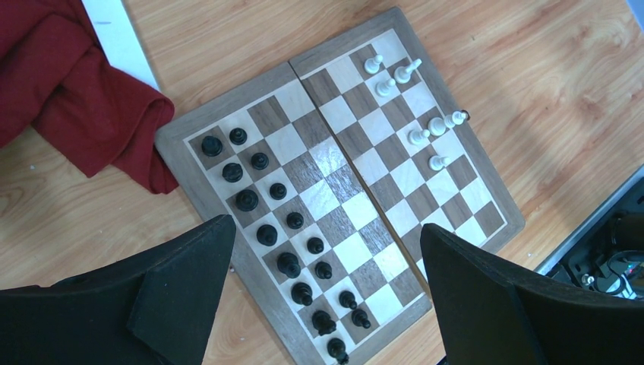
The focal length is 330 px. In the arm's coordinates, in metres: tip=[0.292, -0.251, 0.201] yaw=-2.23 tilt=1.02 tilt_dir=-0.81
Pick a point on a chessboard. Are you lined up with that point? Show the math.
Chessboard: pixel (292, 156)
Going straight down, the gripper lands at: (286, 226)
Offset right in the image ~ 0.003 m
Offset up in the image ~ 0.066 m
Image right, in the arm's axes = (cos(yaw), sin(yaw)) = (cos(-2.23), sin(-2.23)) = (-0.612, -0.790)
Image up, in the arm's axes = (-sin(yaw), cos(yaw)) = (0.790, -0.612)
Move = offset right * image right + offset up * image up = 0.003 * (-0.612, -0.790) + 0.066 * (0.790, -0.612) = (0.050, -0.043) m
New position = tip + move = (0.292, -0.251) + (0.050, -0.043) = (0.342, -0.294) m
Distance to move = sqrt(0.050**2 + (-0.043)**2) = 0.066 m
Lined up (within 0.02 m)? 0.066 >= 0.02, so no
